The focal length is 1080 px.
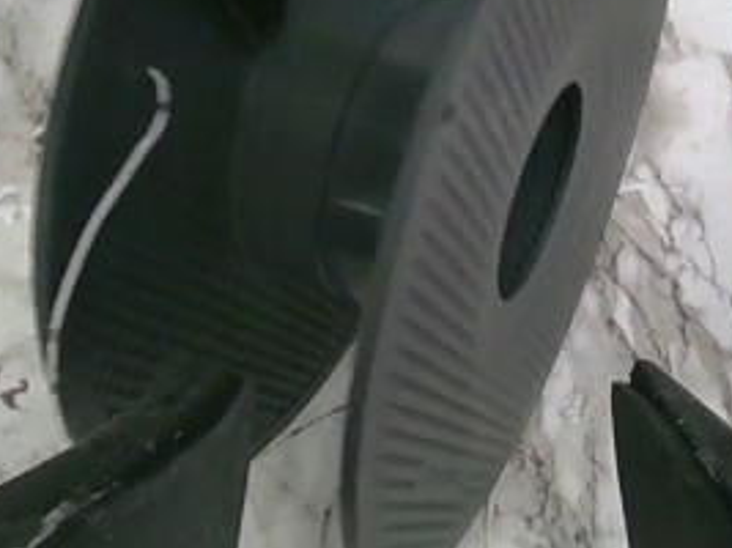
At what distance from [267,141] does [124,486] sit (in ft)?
0.47

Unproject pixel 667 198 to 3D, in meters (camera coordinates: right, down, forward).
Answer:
(0.111, -0.028, 0.386)

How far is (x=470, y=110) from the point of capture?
17.2cm

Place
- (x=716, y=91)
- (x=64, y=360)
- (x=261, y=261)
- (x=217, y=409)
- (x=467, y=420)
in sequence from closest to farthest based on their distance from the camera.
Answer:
(x=217, y=409)
(x=64, y=360)
(x=467, y=420)
(x=261, y=261)
(x=716, y=91)

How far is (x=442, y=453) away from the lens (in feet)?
0.74

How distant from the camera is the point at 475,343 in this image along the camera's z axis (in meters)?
0.23

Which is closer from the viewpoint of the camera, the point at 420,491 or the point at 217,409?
the point at 217,409

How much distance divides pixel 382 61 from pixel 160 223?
0.191ft

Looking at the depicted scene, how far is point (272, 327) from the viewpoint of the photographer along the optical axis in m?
0.28

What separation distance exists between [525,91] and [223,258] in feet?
0.28

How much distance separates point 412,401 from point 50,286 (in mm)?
69

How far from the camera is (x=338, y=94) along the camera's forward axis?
233mm

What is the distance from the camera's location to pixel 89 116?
193 mm

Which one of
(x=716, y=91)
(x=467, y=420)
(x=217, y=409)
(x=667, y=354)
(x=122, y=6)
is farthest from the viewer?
(x=716, y=91)

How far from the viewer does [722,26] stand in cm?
41.1

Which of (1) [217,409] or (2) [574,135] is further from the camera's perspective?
(2) [574,135]

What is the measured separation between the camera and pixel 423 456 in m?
0.21

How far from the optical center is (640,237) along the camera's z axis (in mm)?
381

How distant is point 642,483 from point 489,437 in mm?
136

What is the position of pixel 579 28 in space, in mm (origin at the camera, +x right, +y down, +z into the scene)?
(45, -51, 221)

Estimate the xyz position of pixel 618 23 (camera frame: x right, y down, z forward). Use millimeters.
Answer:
(60, -60, 252)

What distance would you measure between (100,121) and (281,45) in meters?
0.05
